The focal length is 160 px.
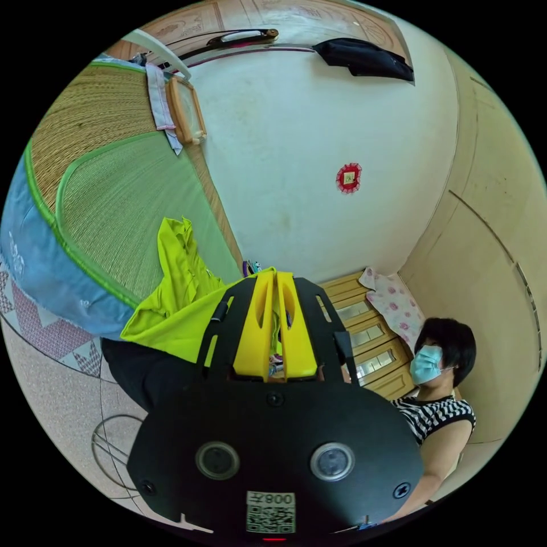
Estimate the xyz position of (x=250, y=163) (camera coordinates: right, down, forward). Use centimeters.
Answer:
(-19.9, -87.5, 103.0)

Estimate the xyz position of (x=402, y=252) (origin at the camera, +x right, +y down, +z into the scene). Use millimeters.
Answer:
(2360, -480, 2433)

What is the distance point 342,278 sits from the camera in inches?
97.16

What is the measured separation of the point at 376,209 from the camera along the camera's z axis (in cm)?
158.5

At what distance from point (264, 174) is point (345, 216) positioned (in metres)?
0.995

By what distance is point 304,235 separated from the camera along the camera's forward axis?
170.2cm

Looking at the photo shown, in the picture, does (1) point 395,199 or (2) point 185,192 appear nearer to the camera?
(2) point 185,192

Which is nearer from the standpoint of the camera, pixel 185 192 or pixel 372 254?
pixel 185 192

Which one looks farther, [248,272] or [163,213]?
[248,272]

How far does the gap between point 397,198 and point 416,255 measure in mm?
1653

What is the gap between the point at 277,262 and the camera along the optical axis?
76.07 inches

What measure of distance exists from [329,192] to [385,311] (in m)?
1.786

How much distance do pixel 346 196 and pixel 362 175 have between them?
10.73 inches

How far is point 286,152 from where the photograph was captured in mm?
1005

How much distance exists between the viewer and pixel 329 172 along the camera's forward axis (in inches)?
46.82

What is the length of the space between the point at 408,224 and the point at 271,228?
2.128m

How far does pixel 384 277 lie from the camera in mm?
2363

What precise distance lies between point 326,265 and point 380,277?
1046mm

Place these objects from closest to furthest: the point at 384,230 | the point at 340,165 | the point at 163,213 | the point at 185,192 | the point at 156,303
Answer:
the point at 156,303
the point at 163,213
the point at 185,192
the point at 340,165
the point at 384,230

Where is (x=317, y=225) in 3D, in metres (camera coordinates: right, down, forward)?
(0.431, -0.562, 1.632)

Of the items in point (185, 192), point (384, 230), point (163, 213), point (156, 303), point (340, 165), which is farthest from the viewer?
point (384, 230)

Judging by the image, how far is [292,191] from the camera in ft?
4.199

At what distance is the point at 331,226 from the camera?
1.672 metres
